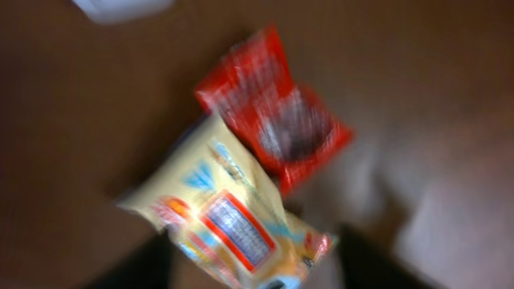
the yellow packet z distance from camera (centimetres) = 27
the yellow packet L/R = left
